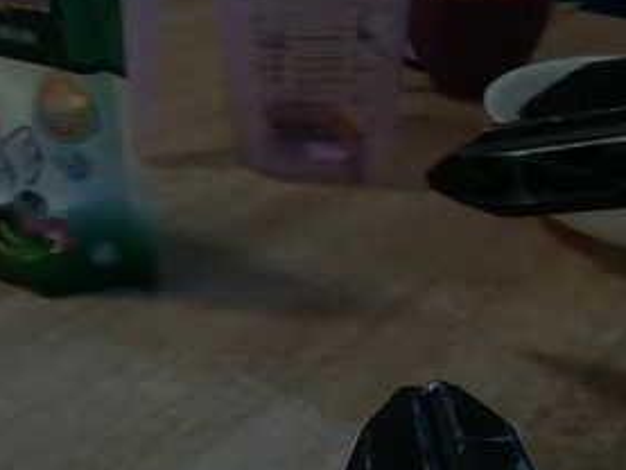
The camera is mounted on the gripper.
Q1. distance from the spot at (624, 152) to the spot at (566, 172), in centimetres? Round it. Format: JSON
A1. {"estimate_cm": 2}

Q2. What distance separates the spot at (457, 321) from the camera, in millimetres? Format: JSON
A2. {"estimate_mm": 330}

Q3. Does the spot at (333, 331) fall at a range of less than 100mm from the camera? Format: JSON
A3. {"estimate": false}

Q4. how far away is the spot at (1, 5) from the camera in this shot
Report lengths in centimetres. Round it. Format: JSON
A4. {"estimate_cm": 31}

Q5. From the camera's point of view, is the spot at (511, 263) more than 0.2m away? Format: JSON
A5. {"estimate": true}

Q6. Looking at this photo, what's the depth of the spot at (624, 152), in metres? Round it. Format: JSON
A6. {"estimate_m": 0.24}

